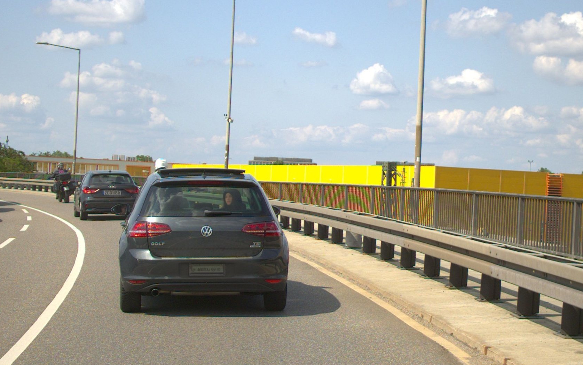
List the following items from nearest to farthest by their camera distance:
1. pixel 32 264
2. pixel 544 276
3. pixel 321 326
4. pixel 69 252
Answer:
pixel 544 276, pixel 321 326, pixel 32 264, pixel 69 252

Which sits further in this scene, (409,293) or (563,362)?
(409,293)

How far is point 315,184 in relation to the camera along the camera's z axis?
36671 mm

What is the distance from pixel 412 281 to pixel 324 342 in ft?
14.8

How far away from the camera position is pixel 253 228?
444 inches

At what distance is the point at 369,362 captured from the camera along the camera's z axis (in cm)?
931

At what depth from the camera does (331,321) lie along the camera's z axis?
11.7 metres

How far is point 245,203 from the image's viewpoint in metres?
11.3

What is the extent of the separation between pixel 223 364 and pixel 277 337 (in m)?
1.97

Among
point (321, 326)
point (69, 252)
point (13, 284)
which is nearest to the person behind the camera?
point (321, 326)

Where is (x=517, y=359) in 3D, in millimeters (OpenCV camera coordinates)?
(1711, 1327, 9015)

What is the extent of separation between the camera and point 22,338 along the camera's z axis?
10.4m

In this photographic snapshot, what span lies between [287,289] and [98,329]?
182cm

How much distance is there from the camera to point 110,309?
12.6 m

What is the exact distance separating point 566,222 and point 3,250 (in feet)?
31.2

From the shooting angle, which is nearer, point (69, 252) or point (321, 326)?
point (321, 326)

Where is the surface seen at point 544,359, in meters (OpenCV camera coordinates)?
(1.90, 1.32, 8.97)

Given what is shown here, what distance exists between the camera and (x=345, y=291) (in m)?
14.4

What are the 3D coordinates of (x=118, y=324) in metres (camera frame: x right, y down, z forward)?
(-1.64, 1.34, 11.34)

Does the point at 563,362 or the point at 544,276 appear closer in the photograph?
the point at 563,362

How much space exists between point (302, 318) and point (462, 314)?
5.17 ft

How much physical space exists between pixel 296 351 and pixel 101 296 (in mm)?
4354

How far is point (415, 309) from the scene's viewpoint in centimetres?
1261
